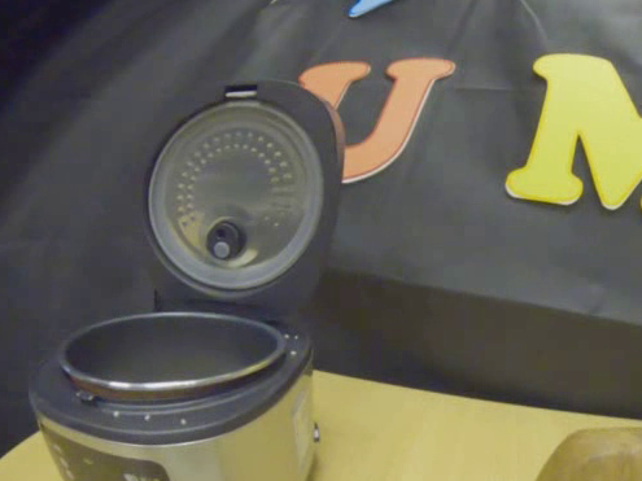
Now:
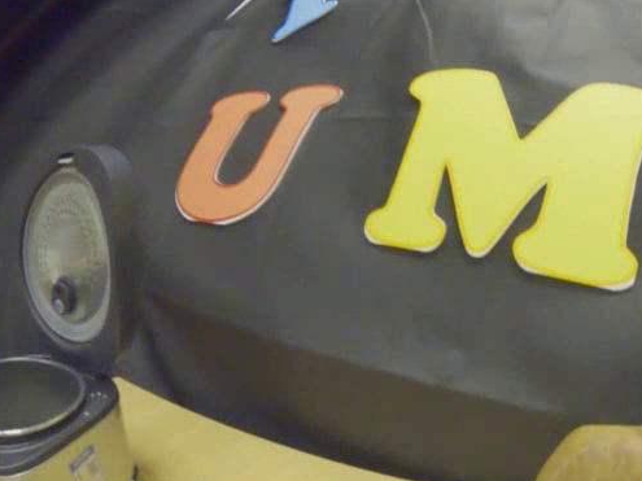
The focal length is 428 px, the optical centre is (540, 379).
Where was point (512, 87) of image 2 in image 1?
[626, 74]
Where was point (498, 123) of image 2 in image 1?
[620, 103]
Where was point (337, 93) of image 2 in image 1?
[450, 66]
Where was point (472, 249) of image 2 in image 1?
[607, 203]
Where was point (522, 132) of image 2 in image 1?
[641, 112]
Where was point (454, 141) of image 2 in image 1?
[583, 116]
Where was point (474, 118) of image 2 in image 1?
[598, 97]
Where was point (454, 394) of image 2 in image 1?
[600, 322]
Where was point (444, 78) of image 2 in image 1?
[564, 61]
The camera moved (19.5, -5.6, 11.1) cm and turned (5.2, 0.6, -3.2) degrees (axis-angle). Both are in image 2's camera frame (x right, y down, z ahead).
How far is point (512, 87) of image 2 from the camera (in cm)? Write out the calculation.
Same point in image 1: (626, 74)
Lens distortion: too large to triangulate
Depth ≈ 46.0 cm
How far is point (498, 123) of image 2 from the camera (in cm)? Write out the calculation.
Same point in image 1: (620, 103)
Lens distortion: too large to triangulate
Depth ≈ 47.1 cm
